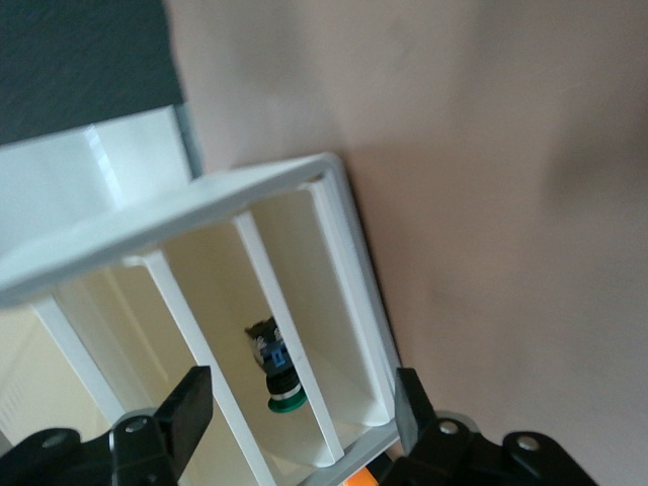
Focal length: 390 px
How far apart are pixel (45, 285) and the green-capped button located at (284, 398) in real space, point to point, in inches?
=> 8.1in
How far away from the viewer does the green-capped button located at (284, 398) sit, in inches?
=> 13.6in
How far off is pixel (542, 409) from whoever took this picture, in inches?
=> 9.5in
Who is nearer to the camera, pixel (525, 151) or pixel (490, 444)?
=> pixel (490, 444)
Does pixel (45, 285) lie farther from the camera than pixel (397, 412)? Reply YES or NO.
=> YES
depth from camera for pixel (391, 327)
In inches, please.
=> 14.5in
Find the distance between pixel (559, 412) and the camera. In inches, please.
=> 9.1in
